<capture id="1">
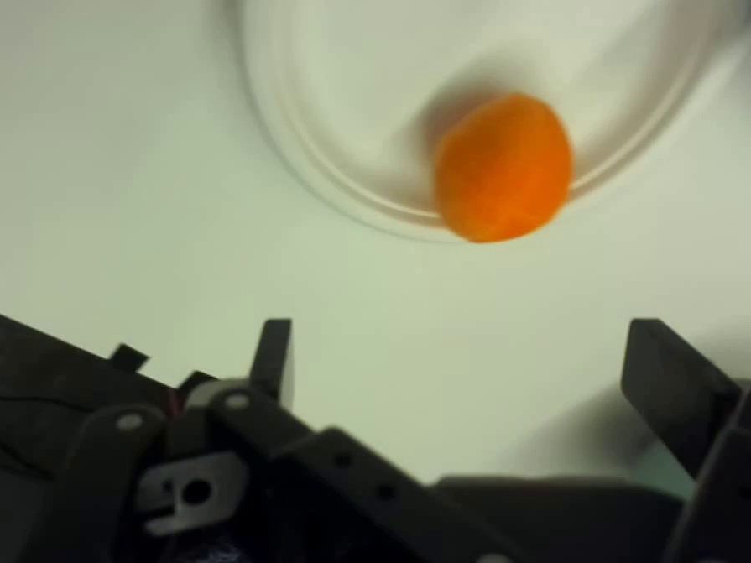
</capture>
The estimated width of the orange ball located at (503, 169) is 5.4 cm.
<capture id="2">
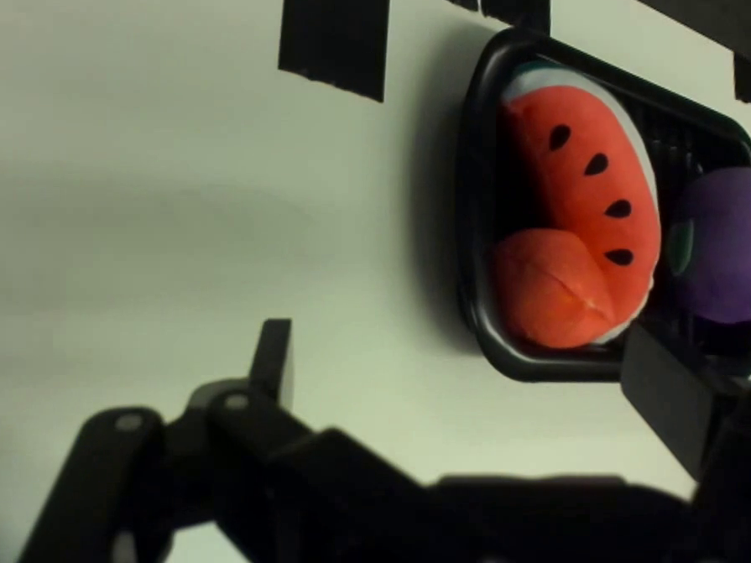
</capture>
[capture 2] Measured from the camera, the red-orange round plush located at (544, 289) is 24.7 cm away.
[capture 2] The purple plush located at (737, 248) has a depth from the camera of 31.6 cm.
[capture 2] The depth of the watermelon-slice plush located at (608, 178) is 25.9 cm.
